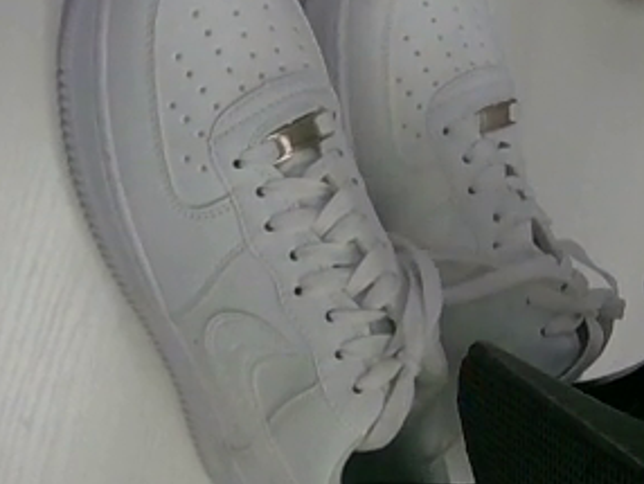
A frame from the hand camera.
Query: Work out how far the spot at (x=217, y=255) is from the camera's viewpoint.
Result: 325 millimeters
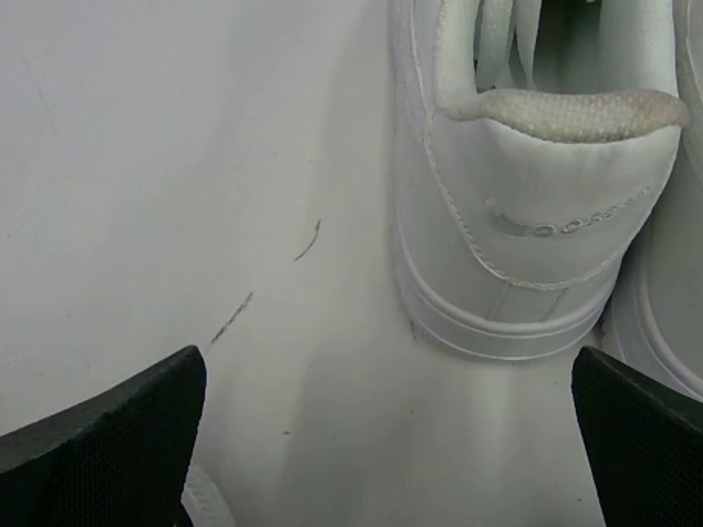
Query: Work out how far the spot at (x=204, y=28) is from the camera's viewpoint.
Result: 294 millimeters
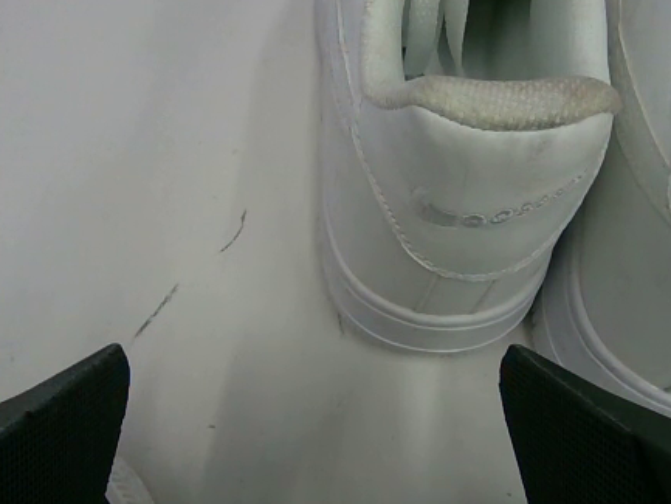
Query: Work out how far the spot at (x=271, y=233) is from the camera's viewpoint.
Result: 230 millimeters
